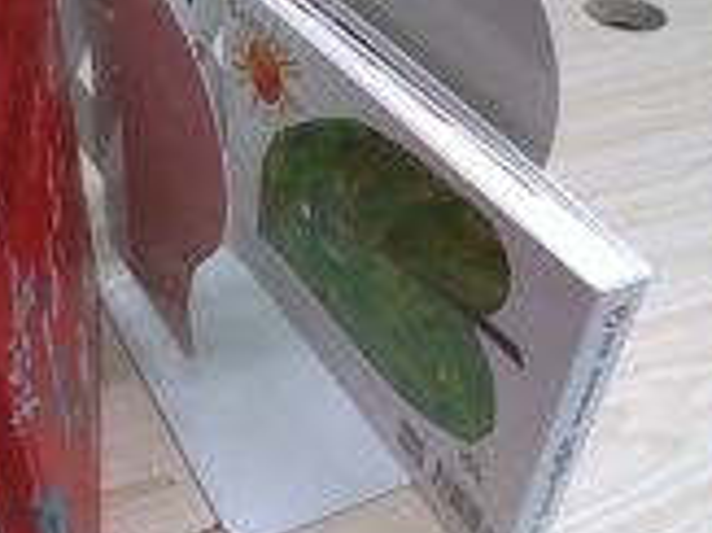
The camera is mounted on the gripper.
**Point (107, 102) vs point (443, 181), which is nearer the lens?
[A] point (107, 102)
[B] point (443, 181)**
B

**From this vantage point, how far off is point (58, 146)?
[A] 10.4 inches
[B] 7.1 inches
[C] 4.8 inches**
A

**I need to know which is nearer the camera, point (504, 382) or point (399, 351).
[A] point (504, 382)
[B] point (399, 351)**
A

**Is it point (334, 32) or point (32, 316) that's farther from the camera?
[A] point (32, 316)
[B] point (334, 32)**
B

